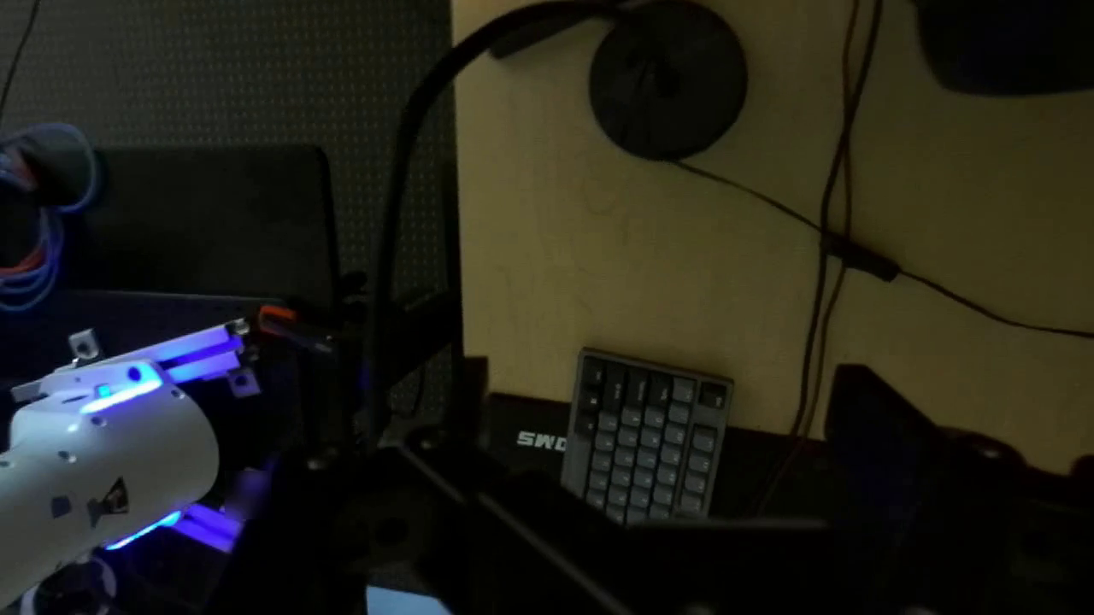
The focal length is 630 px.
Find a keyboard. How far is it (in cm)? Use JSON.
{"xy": [647, 408], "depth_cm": 53.2}
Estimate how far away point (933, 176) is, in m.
0.47
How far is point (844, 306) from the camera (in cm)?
50.8
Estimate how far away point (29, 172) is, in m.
0.68
